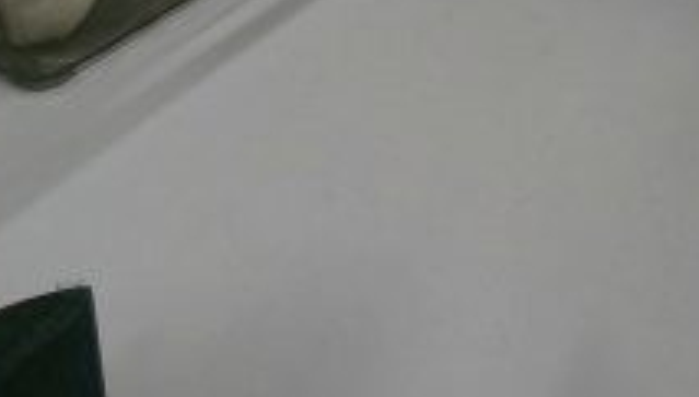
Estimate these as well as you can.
Compute the depth difference, pixel (493,31) minus pixel (342,395). Answer in inches. My estimate is 4.4 inches.
What's the camera's distance to pixel (34,260)? Answer in inches. It's about 6.8 inches away.
Say which is nearer to the lens: pixel (582,296) or pixel (493,142). Pixel (582,296), I think.
What's the range from the camera to pixel (4,44)? Answer in inches. Somewhere near 8.2 inches.
In this picture, how far from the camera is pixel (356,208)? Answer in inches. Estimated at 7.5 inches.
